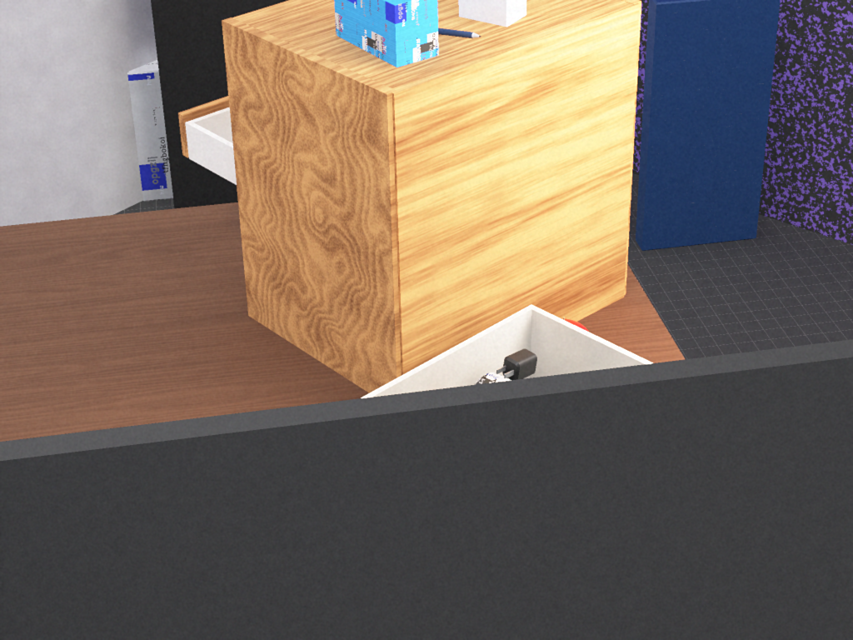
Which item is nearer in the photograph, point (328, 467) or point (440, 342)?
point (328, 467)

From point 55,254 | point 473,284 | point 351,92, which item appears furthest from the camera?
point 55,254

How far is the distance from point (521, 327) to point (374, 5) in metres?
0.433

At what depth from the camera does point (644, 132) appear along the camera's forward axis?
411.2cm

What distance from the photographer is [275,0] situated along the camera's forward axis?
4145mm

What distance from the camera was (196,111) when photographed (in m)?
2.189

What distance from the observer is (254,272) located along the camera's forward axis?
214.0 centimetres

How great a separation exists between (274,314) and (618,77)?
21.74 inches

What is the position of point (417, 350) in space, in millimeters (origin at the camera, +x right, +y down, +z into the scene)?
(-11, 38, 1967)

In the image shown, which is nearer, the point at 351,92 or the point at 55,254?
the point at 351,92

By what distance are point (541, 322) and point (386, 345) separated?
7.59 inches

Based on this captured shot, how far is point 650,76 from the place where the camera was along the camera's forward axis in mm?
4010

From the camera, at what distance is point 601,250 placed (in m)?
2.142

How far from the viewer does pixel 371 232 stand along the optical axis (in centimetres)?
189.1

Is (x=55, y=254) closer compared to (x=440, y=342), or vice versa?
(x=440, y=342)

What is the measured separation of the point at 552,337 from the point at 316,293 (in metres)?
0.313

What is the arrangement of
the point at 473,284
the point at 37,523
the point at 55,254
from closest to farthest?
the point at 37,523 < the point at 473,284 < the point at 55,254

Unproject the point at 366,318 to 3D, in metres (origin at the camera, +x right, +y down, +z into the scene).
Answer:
(-0.075, -0.002, 1.970)

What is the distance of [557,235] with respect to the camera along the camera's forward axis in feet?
6.778

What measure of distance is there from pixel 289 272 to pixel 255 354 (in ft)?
0.412

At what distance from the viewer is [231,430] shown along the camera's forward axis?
0.963 m

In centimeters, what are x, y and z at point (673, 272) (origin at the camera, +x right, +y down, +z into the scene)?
(64.5, -12.3, 415.6)

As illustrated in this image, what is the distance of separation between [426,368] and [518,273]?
0.247 metres
